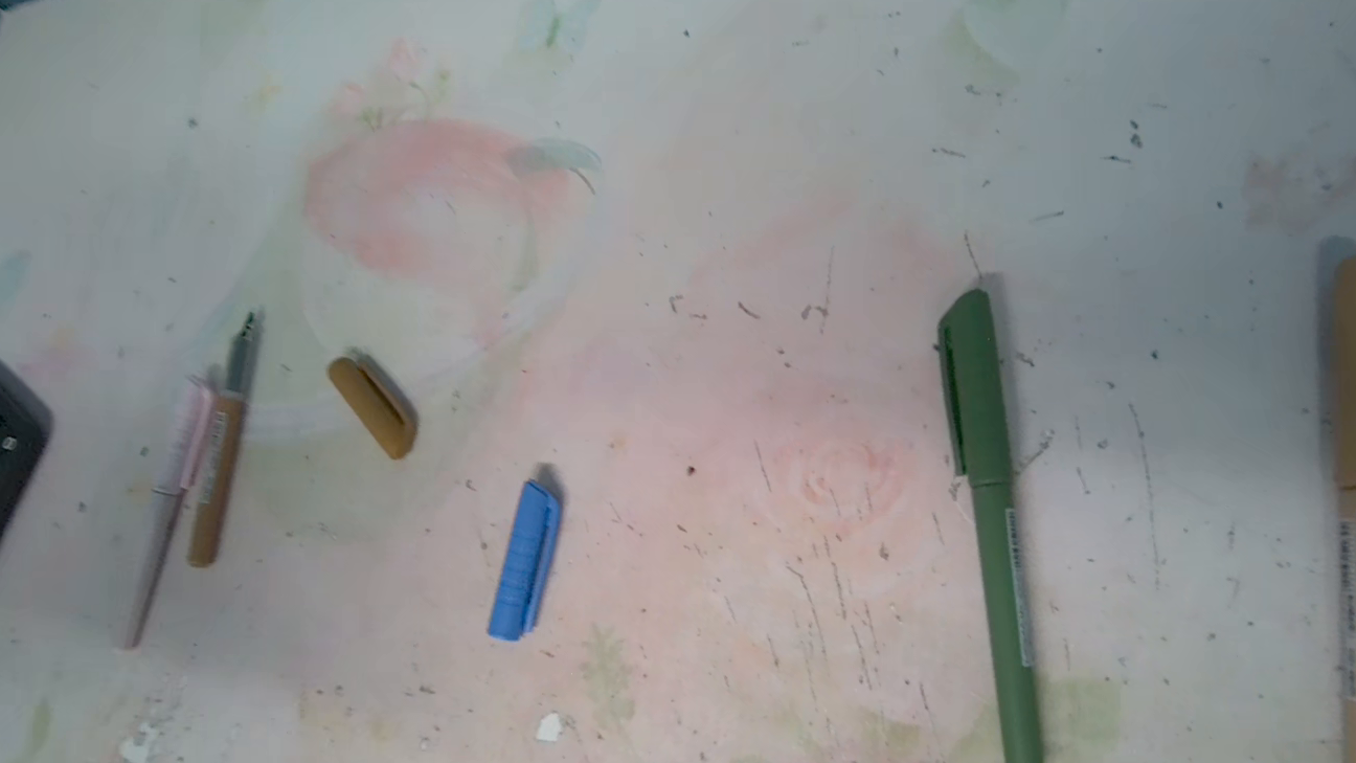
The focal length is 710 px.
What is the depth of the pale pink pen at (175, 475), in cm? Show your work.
Physical span: about 11.4 cm
Edge pixels: (135, 601), (206, 380)
Span in the image = sqrt((206 - 135)^2 + (601 - 380)^2) = 232 px
Distance from the camera = focal length * physical span / span in the image = 710 * 11.4 / 232 = 34.9 cm
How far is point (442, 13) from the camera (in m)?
0.357
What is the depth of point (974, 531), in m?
0.224
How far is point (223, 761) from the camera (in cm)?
33.2
